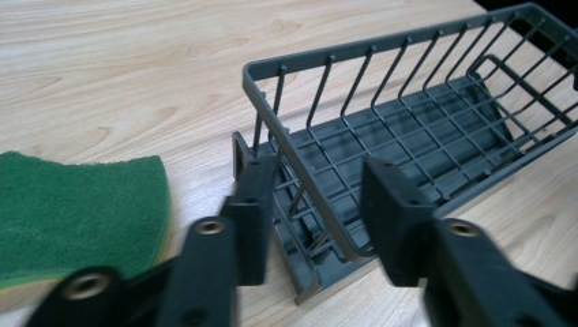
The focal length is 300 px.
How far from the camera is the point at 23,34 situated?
246 mm

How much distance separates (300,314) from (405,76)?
0.253 m

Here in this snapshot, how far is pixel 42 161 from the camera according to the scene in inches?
6.48

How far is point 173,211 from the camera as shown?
19.2 cm

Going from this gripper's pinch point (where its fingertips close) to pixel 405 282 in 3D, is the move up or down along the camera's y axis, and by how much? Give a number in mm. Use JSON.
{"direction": "down", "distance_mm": 24}

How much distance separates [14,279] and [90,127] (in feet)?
0.362

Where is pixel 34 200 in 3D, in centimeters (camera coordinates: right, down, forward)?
(-13.2, 1.9, 15.3)

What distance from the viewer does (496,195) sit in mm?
249

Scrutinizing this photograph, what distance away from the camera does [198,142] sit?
0.729ft

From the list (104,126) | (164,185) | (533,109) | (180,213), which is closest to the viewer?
(164,185)

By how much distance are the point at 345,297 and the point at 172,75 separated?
219mm

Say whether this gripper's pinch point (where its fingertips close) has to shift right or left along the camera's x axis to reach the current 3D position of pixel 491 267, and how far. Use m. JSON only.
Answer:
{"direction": "right", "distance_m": 0.028}

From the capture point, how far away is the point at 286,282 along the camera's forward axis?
18.1cm

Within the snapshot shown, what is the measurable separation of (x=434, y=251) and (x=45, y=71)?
11.50 inches

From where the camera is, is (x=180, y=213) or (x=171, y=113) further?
(x=171, y=113)

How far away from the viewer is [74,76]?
0.763 feet

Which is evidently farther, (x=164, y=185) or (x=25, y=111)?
(x=25, y=111)

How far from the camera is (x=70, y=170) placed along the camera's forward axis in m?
0.164

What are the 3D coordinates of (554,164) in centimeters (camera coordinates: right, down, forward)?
(25.5, 0.0, 28.2)

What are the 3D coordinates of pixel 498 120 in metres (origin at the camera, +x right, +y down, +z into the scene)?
(0.171, -0.035, 0.241)

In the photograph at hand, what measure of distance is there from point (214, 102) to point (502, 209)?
253mm

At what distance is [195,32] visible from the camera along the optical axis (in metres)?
0.287

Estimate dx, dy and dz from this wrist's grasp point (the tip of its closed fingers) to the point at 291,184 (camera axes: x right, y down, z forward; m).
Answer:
(-0.009, 0.005, 0.064)

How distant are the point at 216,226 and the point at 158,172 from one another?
121 mm

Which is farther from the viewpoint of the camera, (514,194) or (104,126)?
(514,194)

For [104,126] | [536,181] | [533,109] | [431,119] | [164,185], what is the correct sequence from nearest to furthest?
[164,185]
[104,126]
[431,119]
[536,181]
[533,109]

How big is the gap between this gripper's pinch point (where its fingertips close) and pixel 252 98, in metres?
0.040
